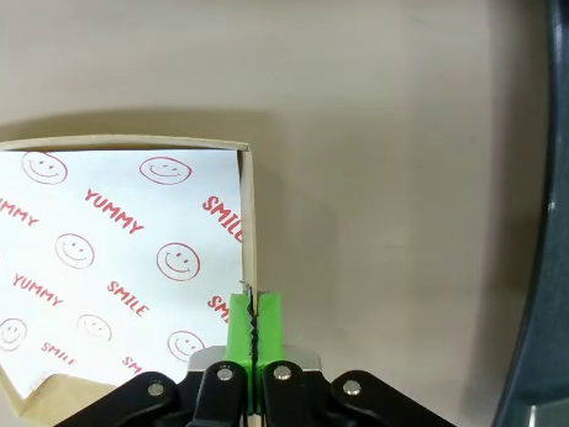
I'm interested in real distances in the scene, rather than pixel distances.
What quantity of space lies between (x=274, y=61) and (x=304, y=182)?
1.72 inches

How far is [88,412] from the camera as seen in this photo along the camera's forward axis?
3.33 inches

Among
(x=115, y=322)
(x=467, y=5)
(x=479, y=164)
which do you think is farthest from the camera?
(x=115, y=322)

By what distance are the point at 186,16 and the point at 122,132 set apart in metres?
0.048

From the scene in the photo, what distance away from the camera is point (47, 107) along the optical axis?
0.151m

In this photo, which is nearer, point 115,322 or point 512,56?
point 512,56

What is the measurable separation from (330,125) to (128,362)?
0.133 meters

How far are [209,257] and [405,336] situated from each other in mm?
93

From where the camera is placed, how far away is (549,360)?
18.4cm

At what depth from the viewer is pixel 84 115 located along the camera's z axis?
0.152 metres

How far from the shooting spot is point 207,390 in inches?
3.78

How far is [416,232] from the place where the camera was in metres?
0.166

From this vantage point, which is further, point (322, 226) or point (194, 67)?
point (322, 226)

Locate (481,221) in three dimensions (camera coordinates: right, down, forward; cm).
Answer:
(7.7, 0.3, 16.3)

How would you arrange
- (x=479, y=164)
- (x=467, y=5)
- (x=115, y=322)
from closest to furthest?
(x=467, y=5)
(x=479, y=164)
(x=115, y=322)

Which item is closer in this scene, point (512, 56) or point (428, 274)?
point (512, 56)

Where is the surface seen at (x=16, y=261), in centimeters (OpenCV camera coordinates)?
(-10.9, 2.0, 16.0)

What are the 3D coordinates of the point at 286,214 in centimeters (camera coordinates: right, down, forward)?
(0.1, 0.0, 16.5)

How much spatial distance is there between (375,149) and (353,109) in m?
0.016

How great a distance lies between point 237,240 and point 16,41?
114mm

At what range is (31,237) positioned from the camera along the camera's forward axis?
0.510ft

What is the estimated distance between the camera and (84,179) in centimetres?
14.2

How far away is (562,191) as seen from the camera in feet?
0.489
